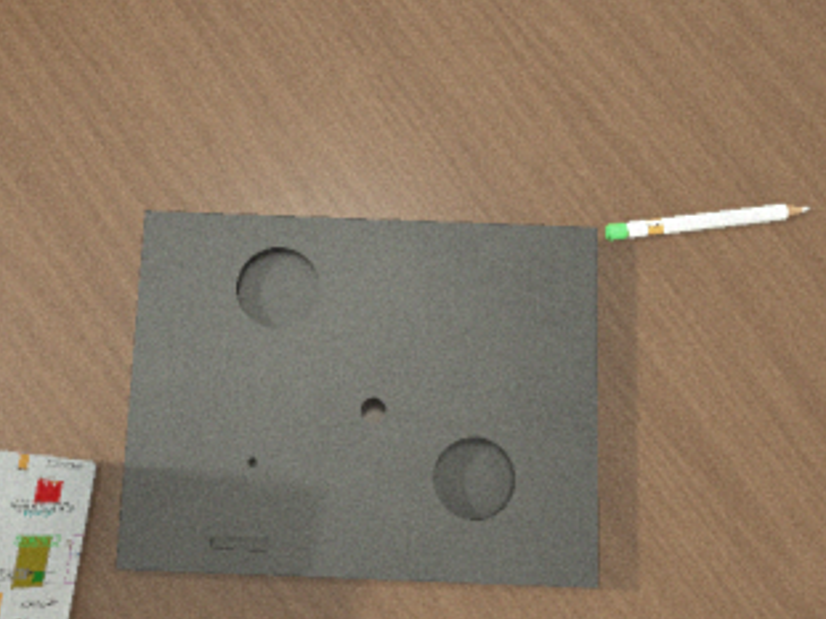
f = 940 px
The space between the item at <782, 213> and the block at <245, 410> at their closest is 9 mm.
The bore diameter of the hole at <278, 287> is 38 mm.
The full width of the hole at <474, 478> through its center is 36 mm.
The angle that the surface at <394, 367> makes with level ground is 0 degrees.
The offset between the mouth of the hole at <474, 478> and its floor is 14 mm.
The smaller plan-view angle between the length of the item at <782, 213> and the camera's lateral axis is 7 degrees.
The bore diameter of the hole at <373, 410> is 11 mm.
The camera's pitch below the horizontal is 79 degrees.
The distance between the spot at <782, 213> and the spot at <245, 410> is 271 mm.
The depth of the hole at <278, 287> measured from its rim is 10 mm.
